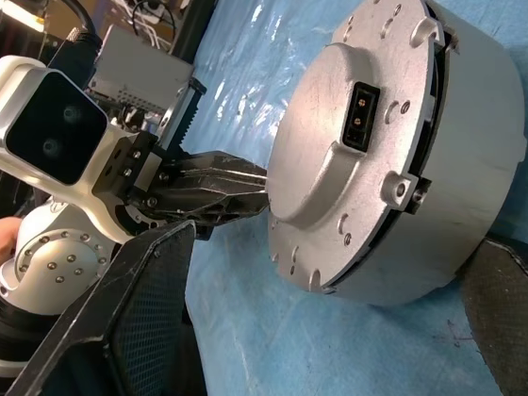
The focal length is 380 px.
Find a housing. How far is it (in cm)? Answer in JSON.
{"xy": [406, 156], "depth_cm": 7.2}
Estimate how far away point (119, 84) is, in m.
0.627
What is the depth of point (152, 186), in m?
0.179
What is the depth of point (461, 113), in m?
0.075
